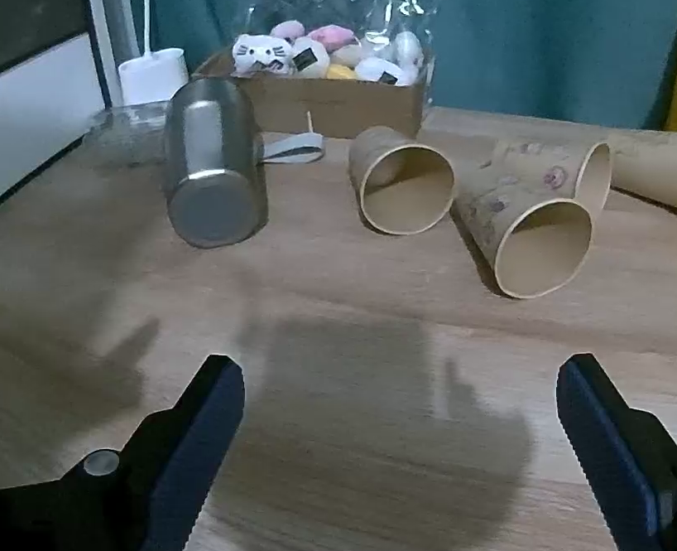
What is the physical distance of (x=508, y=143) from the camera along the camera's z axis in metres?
0.376

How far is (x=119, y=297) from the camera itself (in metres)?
0.346

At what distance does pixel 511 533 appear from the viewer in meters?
0.197

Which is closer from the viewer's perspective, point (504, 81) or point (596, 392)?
point (596, 392)

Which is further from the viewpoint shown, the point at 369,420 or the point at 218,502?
the point at 369,420

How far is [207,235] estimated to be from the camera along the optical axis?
1.215 feet

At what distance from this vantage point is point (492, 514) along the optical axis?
0.206 meters

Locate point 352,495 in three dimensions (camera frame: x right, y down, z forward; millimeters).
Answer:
(4, 103, 224)

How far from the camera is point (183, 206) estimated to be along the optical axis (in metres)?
0.348

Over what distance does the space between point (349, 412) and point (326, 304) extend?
0.084 meters

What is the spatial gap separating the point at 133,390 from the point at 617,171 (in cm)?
39.7

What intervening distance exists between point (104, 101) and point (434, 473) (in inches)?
23.31

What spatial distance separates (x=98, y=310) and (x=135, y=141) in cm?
29.0

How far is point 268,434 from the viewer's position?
25.4 cm

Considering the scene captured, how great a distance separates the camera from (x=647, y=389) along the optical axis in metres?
0.242

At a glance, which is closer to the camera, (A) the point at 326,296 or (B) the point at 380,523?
(B) the point at 380,523

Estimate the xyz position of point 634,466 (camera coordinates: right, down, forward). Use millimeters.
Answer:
(48, 33, 71)

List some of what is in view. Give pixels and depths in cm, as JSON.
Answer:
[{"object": "round wood-grain bench", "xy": [375, 527], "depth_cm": 21.0}, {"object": "white desk lamp", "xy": [152, 78], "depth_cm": 56.9}, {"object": "steel tumbler", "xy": [213, 179], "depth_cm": 34.0}]
